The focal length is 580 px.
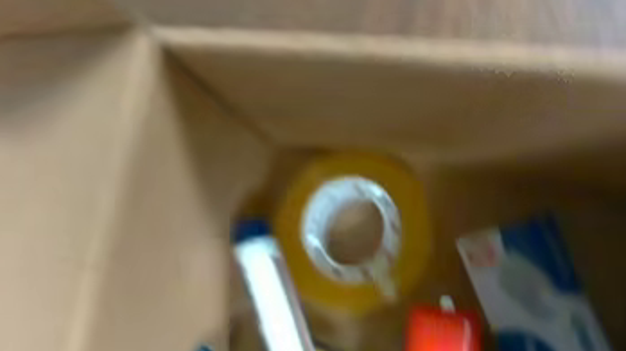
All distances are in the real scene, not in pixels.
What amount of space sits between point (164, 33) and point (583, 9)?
0.15 m

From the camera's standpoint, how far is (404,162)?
20.9cm

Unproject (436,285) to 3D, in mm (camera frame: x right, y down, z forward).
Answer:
(42, 39, 208)

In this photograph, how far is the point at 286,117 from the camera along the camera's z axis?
0.620ft

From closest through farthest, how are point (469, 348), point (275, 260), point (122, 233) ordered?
point (122, 233) → point (469, 348) → point (275, 260)

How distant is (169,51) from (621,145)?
0.383 feet

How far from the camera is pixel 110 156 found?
0.477 feet

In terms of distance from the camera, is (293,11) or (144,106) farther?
(293,11)

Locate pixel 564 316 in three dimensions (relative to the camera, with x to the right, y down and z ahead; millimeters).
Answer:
(74, 42, 183)

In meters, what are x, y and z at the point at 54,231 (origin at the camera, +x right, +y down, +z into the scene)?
(-0.070, 0.015, 0.149)

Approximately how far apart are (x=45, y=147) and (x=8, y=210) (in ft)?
0.07

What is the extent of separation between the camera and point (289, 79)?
15.5 cm

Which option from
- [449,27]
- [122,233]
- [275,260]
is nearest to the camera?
[122,233]

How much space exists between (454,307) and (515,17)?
0.11m

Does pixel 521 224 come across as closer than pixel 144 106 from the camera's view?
No

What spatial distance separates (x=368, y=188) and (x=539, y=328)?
69 millimetres

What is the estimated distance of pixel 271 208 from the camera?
8.69 inches

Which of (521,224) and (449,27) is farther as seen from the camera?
(449,27)

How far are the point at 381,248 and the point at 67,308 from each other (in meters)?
0.11

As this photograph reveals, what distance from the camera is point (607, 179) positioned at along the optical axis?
0.631 ft

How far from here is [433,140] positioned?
184 mm

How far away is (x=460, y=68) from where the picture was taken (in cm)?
12.9

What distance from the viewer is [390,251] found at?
0.675ft
